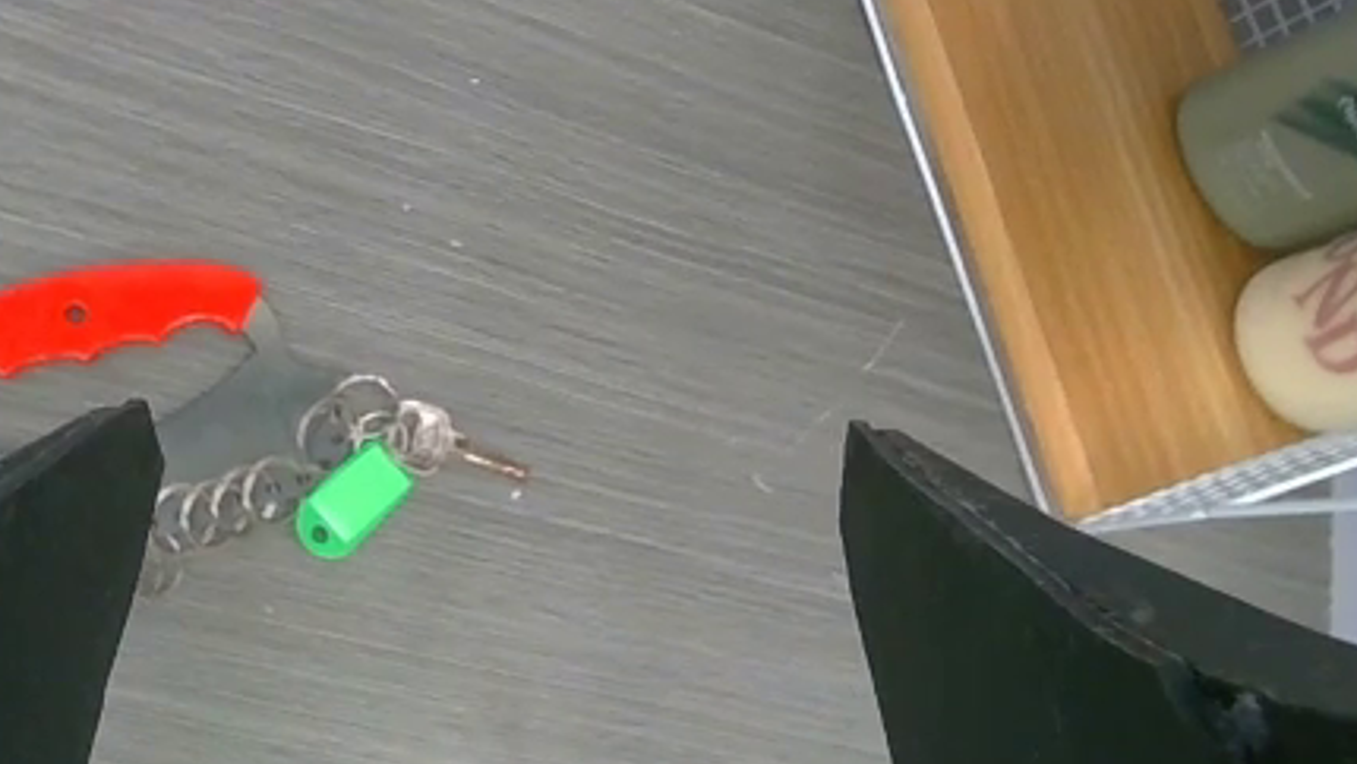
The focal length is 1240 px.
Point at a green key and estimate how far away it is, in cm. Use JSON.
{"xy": [355, 494], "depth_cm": 40.1}
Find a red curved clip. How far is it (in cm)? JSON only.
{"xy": [74, 323], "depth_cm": 38.8}
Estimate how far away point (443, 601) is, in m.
0.410
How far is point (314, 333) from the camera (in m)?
0.417
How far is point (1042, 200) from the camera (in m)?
0.520
